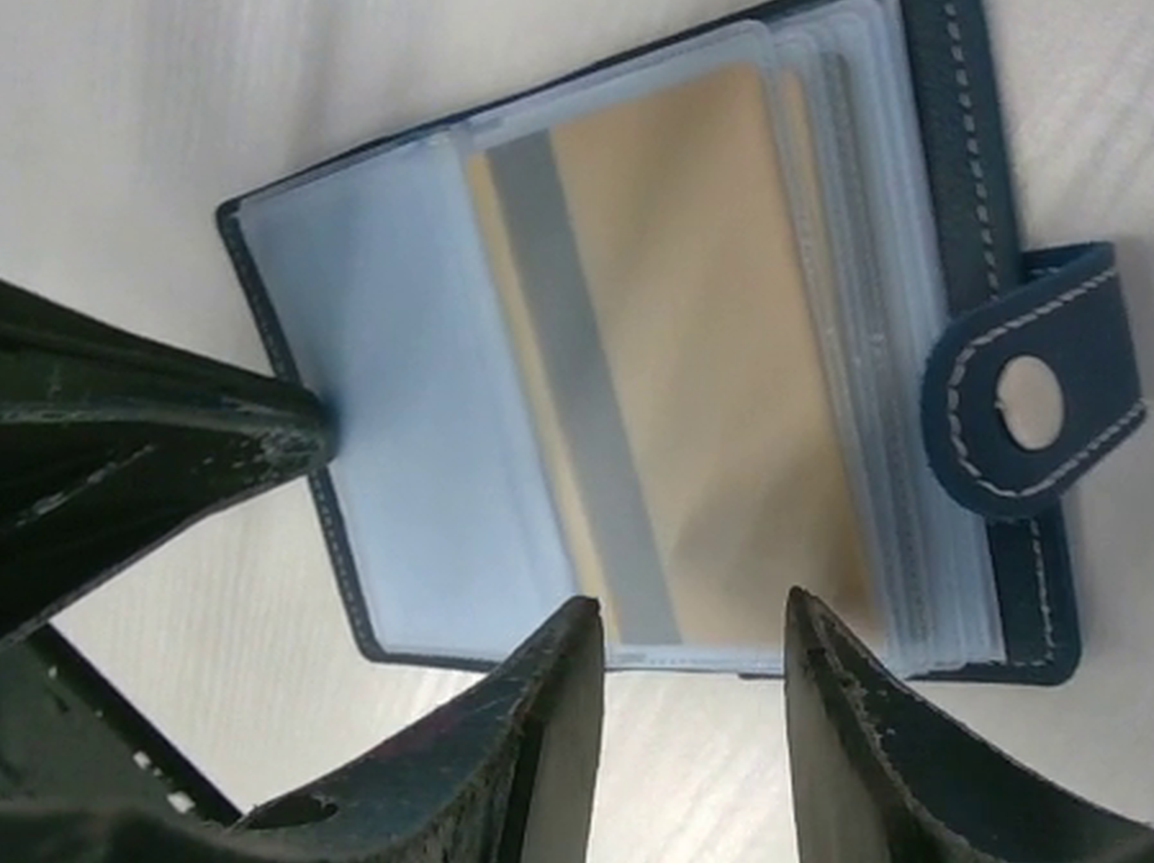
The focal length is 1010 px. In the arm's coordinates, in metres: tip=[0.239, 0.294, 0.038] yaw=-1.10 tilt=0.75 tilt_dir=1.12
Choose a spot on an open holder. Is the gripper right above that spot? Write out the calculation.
Open holder: at (399, 425)
Spot straight below the gripper: (744, 581)
Error right in the image: about -0.076 m
Error up in the image: about 0.016 m
Image right, in the arm's axes = (cos(yaw), sin(yaw)) = (cos(-1.10), sin(-1.10)) = (0.454, -0.891)
Image up, in the arm's axes = (-sin(yaw), cos(yaw)) = (0.891, 0.454)
Move = error right * image right + error up * image up = -0.076 * (0.454, -0.891) + 0.016 * (0.891, 0.454) = (-0.020, 0.075) m
New position = tip + move = (0.239, 0.294) + (-0.020, 0.075) = (0.219, 0.369) m
Length of the move = sqrt((-0.020)^2 + 0.075^2) = 0.078 m
Lined up (within 0.02 m)? 0.078 >= 0.02, so no
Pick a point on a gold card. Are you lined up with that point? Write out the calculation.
Gold card: at (697, 348)
Spot straight below the gripper: (744, 581)
Error right in the image: about -0.008 m
Error up in the image: about 0.038 m
Image right, in the arm's axes = (cos(yaw), sin(yaw)) = (cos(-1.10), sin(-1.10)) = (0.454, -0.891)
Image up, in the arm's axes = (-sin(yaw), cos(yaw)) = (0.891, 0.454)
Move = error right * image right + error up * image up = -0.008 * (0.454, -0.891) + 0.038 * (0.891, 0.454) = (0.030, 0.024) m
New position = tip + move = (0.239, 0.294) + (0.030, 0.024) = (0.269, 0.318) m
Length of the move = sqrt(0.030^2 + 0.024^2) = 0.038 m
Lined up (within 0.02 m)? 0.038 >= 0.02, so no
